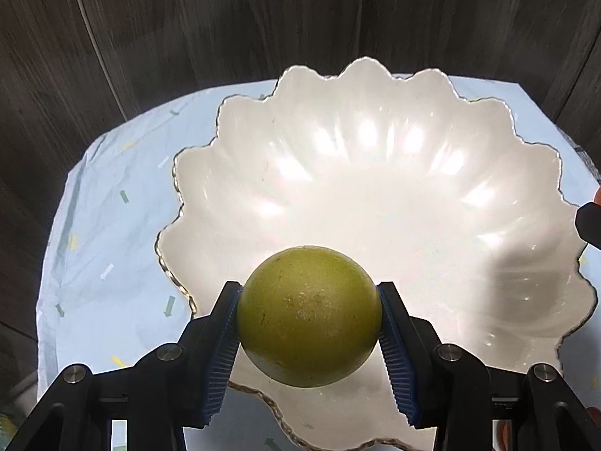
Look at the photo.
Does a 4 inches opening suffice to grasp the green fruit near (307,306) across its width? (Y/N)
Y
